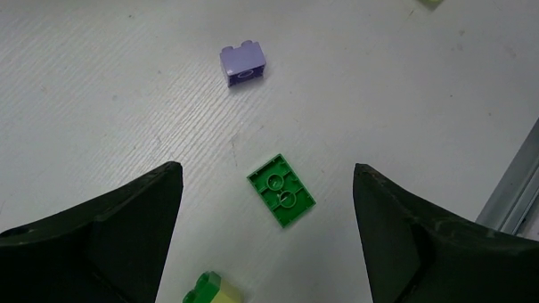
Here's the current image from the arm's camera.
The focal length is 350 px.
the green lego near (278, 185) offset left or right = right: 0.2 inches
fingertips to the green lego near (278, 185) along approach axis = 2.3 inches
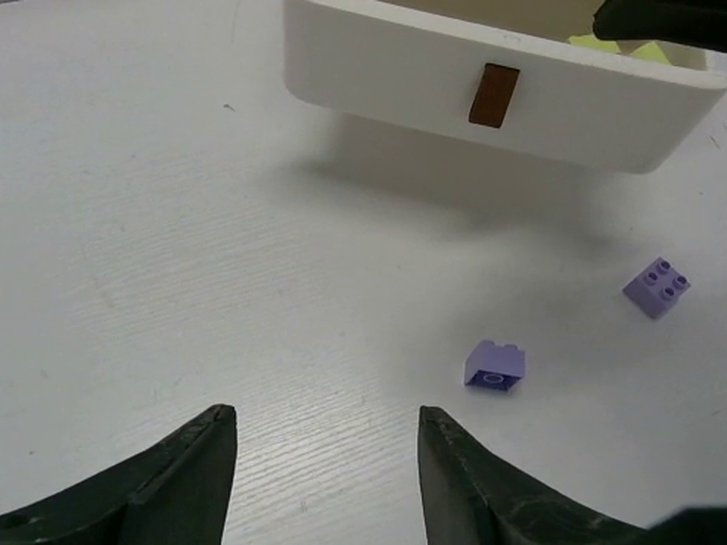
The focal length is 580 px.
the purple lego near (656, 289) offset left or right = right: 9.2 inches
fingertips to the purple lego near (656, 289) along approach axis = 8.9 inches
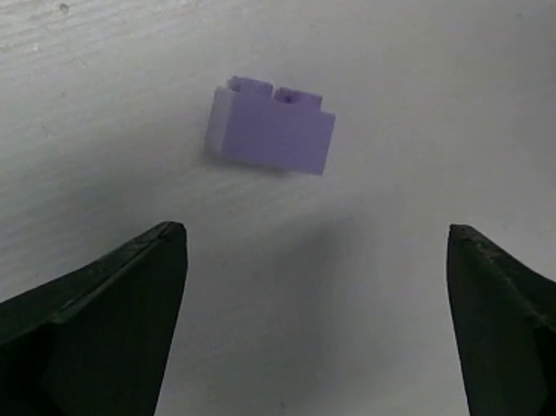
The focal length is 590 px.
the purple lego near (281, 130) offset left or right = left: 0.4 inches
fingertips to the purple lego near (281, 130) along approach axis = 1.4 inches
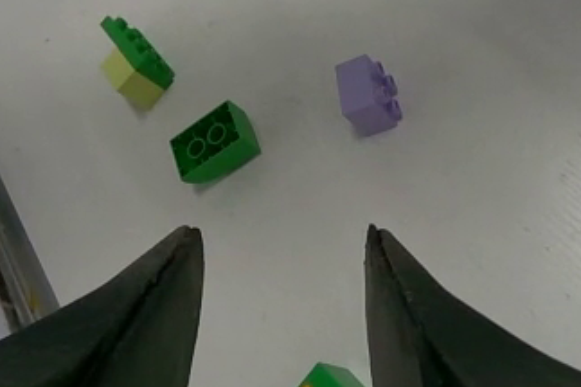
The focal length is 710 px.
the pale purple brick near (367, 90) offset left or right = right: 1.3 inches
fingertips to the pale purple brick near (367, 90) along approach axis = 7.2 inches
